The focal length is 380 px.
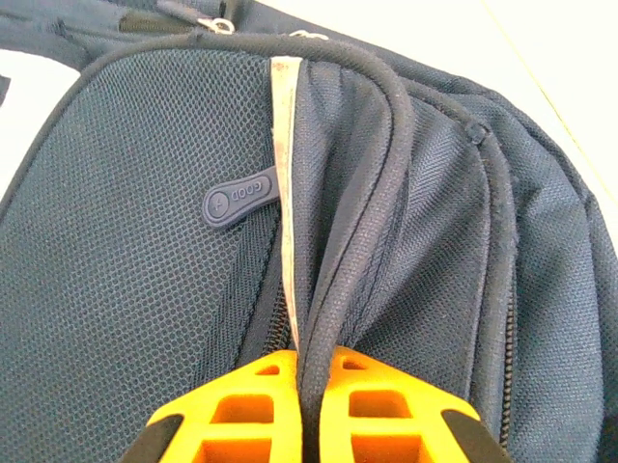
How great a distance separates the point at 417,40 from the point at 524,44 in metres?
0.068

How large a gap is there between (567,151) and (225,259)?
0.741 feet

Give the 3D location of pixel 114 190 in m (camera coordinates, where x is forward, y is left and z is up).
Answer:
(0.118, 0.060, 0.013)

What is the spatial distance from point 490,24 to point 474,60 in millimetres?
28

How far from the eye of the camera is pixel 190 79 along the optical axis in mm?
114

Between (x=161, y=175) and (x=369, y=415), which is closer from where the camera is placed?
(x=369, y=415)

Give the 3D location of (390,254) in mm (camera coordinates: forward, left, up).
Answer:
(105, -23, -6)

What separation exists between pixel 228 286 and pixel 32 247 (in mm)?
72

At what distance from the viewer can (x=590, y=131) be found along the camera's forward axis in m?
0.225

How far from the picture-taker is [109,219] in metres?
0.117

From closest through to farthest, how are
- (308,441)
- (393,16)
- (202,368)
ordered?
(308,441) < (202,368) < (393,16)

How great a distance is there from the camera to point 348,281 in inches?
2.90

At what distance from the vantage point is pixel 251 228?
0.353 feet

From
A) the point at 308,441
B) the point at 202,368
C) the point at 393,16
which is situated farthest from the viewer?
the point at 393,16

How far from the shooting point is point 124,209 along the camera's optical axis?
11.6 centimetres

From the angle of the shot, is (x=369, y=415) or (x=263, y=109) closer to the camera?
(x=369, y=415)

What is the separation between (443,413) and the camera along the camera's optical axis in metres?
0.061

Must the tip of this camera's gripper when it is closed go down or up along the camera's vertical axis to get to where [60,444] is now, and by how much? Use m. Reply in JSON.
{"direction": "down", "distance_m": 0.027}

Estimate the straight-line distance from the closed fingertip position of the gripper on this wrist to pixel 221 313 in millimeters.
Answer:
30

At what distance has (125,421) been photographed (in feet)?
0.344

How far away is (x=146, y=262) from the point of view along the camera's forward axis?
0.362 feet

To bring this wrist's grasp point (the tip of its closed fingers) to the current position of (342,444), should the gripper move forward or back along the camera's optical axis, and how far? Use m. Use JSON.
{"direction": "back", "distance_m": 0.038}

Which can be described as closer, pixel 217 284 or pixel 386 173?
pixel 386 173

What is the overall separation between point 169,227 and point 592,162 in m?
0.242

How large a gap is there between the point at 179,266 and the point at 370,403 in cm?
6.5

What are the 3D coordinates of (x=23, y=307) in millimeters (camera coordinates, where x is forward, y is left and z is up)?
(121, 91, -24)

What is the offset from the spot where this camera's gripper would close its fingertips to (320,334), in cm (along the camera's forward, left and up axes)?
(-2.1, -0.1, 1.5)
